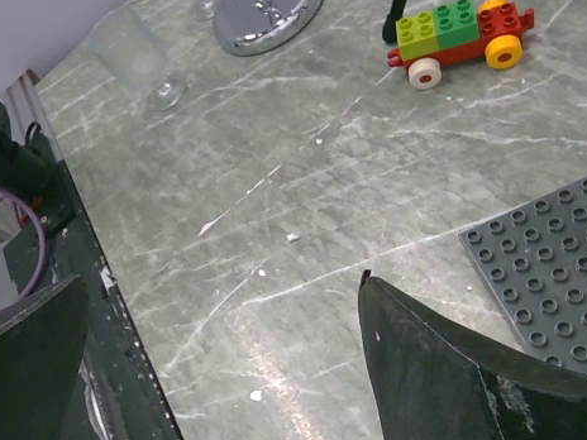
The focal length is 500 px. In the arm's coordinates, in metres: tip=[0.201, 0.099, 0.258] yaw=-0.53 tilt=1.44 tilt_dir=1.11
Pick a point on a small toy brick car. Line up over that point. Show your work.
Small toy brick car: at (448, 34)
Going straight down, the gripper lands at: (401, 425)
Offset right in the image ~ 0.097 m
Offset up in the image ~ 0.296 m
Image right, in the arm's axes = (cos(yaw), sin(yaw)) = (cos(-0.53), sin(-0.53)) = (0.863, -0.506)
Image up, in the arm's axes = (-sin(yaw), cos(yaw)) = (0.506, 0.863)
Move = offset right * image right + offset up * image up = 0.097 * (0.863, -0.506) + 0.296 * (0.506, 0.863) = (0.233, 0.206) m
Goal = tip + move = (0.201, 0.099) + (0.233, 0.206) = (0.434, 0.305) m
Distance to move = sqrt(0.233**2 + 0.206**2) = 0.311 m
Lined up already (within 0.02 m)? 0.311 >= 0.02, so no
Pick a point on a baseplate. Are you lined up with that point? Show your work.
Baseplate: at (540, 256)
Going straight down, the gripper lands at: (401, 425)
Offset right in the image ~ 0.110 m
Offset up in the image ~ 0.093 m
Image right, in the arm's axes = (cos(yaw), sin(yaw)) = (cos(-0.53), sin(-0.53)) = (0.863, -0.506)
Image up, in the arm's axes = (-sin(yaw), cos(yaw)) = (0.506, 0.863)
Move = offset right * image right + offset up * image up = 0.110 * (0.863, -0.506) + 0.093 * (0.506, 0.863) = (0.142, 0.025) m
Goal = tip + move = (0.201, 0.099) + (0.142, 0.025) = (0.343, 0.124) m
Distance to move = sqrt(0.142**2 + 0.025**2) = 0.144 m
Lined up (within 0.02 m)? 0.144 >= 0.02, so no
